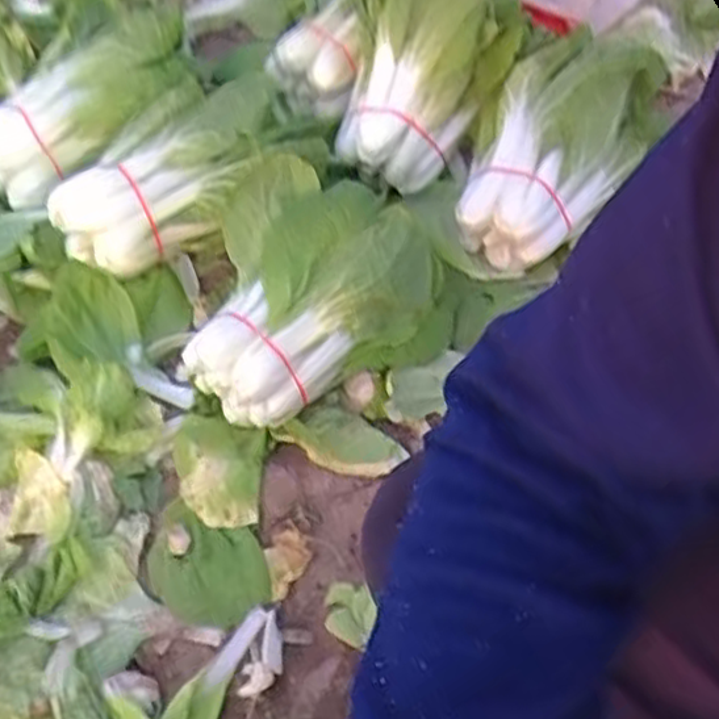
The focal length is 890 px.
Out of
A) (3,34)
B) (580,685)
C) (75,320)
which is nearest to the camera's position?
(580,685)

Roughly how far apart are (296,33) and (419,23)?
0.18 m

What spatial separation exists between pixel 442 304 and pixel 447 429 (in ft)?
1.66

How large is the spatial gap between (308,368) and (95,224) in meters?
0.27

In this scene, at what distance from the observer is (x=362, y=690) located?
0.33 metres

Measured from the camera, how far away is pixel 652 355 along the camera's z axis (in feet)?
1.05

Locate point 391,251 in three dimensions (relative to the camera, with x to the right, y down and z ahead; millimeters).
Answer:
(29, -99, 819)

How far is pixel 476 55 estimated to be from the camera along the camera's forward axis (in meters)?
0.97

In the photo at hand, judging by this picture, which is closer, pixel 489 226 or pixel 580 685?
pixel 580 685

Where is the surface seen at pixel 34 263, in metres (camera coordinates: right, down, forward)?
(-0.340, -0.101, 0.926)

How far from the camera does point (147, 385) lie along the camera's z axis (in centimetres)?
86.0

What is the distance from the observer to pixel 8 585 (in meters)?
0.74

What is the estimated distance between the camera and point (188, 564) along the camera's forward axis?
2.474 ft

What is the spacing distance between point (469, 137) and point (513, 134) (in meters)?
0.11

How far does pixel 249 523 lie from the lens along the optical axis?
2.570ft

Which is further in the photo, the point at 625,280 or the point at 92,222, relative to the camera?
the point at 92,222

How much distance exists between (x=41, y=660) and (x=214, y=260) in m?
0.44

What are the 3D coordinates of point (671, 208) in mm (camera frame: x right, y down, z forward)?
(107, -52, 308)

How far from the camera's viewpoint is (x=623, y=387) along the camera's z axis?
32.7cm

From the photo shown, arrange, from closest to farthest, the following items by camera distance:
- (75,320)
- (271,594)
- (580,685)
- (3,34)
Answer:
1. (580,685)
2. (271,594)
3. (75,320)
4. (3,34)

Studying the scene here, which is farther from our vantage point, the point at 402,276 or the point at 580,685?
the point at 402,276

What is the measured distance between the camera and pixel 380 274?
81.1 centimetres

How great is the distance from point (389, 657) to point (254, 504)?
1.556ft
